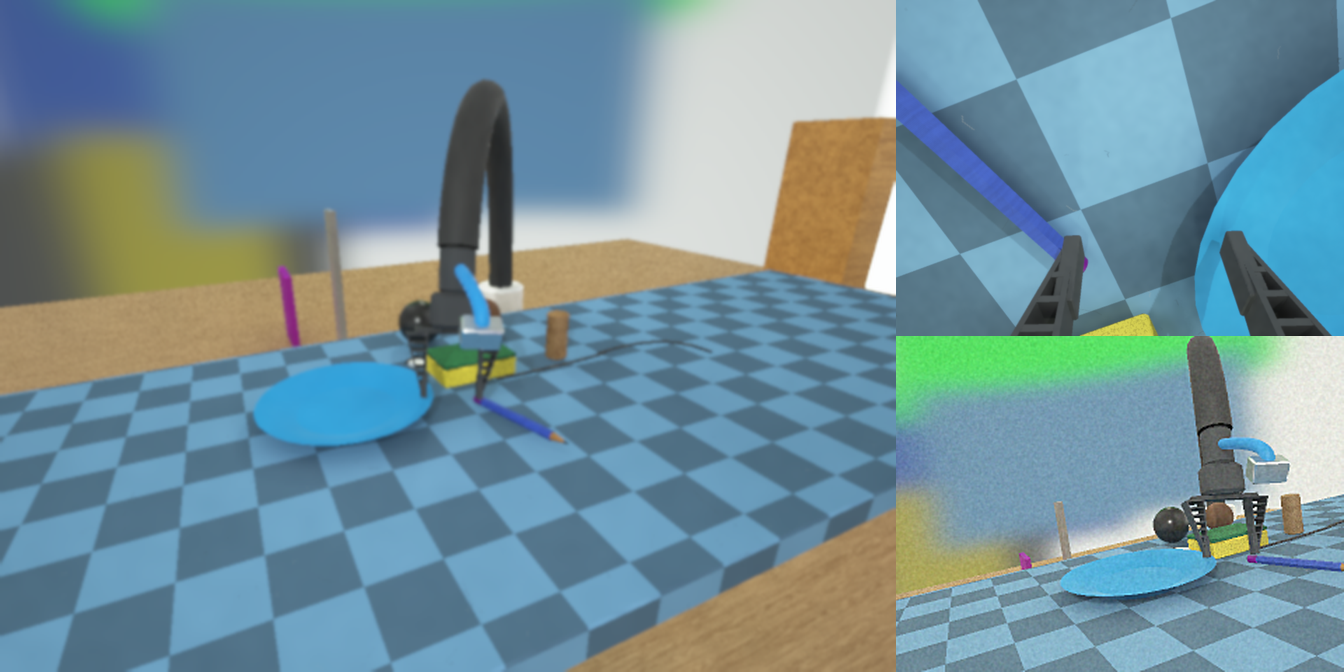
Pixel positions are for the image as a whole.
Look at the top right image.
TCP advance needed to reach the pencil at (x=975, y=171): 0.011 m
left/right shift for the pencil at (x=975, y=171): 0.066 m to the left
